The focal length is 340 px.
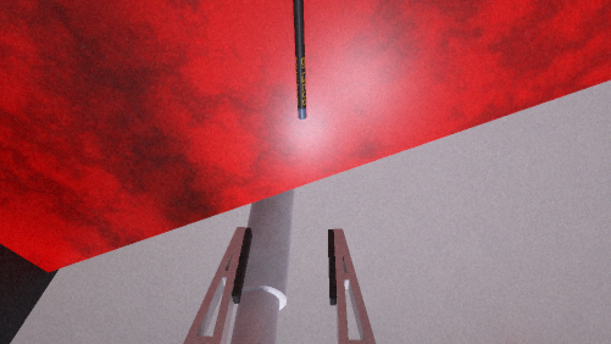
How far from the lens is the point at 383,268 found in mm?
1924

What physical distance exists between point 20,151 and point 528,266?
2.20 metres

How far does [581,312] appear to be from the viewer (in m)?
2.18

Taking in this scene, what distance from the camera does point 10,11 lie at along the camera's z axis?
0.30 m

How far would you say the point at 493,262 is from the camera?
6.106 ft

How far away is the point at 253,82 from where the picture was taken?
1.114 feet

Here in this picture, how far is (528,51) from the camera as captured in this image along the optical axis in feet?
1.03

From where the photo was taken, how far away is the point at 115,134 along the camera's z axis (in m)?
0.39

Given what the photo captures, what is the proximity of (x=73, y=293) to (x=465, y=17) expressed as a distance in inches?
103.64

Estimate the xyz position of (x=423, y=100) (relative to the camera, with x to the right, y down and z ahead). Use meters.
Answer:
(0.119, -0.072, 0.348)

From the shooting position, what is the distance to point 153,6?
29.6 centimetres

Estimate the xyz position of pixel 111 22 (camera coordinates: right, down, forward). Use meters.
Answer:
(-0.172, -0.132, 0.306)

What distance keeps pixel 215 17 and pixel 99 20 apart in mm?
103

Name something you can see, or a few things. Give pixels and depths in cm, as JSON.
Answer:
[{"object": "pen", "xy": [299, 44], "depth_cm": 30.5}]
